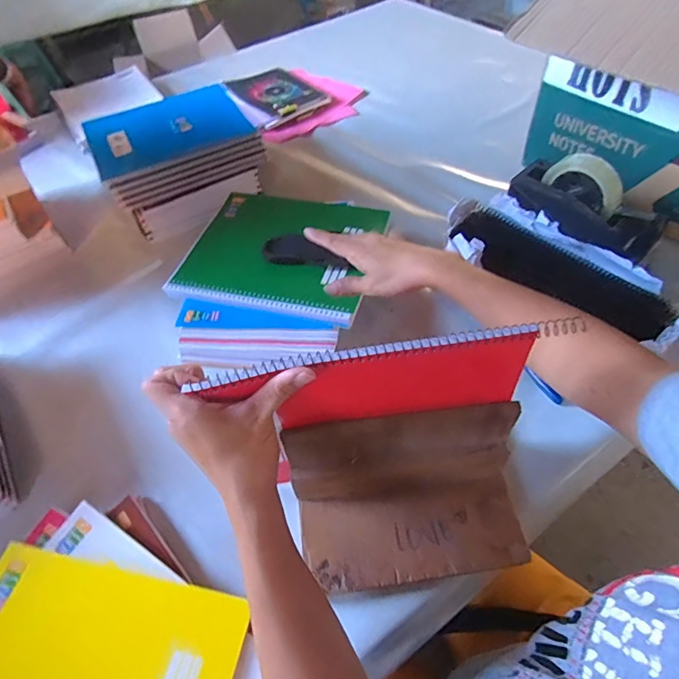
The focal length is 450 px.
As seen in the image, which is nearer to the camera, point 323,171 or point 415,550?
point 415,550

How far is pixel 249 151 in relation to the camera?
2.406ft

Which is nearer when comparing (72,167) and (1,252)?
(1,252)

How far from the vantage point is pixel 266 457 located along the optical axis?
31.8cm

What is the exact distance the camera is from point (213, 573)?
0.430 meters

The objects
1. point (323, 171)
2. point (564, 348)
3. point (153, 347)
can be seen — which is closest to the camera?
point (564, 348)

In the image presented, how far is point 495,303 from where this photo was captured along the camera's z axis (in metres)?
0.409

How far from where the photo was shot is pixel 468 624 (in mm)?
518

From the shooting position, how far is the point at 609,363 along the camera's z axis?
13.99 inches

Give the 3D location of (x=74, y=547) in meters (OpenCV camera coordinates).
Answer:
(-0.252, 0.198, 0.430)

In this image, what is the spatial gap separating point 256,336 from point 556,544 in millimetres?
1011

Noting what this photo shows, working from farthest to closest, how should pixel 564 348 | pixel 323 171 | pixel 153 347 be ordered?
pixel 323 171, pixel 153 347, pixel 564 348

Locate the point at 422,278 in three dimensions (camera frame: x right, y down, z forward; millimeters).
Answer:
(79, -58, 432)

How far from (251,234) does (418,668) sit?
587 millimetres

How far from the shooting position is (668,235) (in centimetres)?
65.0

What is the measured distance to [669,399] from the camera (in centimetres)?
30.7

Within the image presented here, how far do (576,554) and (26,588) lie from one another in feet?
3.832

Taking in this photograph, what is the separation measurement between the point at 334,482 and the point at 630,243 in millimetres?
474

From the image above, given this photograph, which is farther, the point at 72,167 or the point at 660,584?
the point at 72,167

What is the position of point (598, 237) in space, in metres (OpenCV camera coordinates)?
(0.334, -0.132, 0.584)

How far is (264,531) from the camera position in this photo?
12.10 inches

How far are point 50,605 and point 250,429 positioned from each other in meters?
0.271

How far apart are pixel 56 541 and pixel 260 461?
0.276 meters
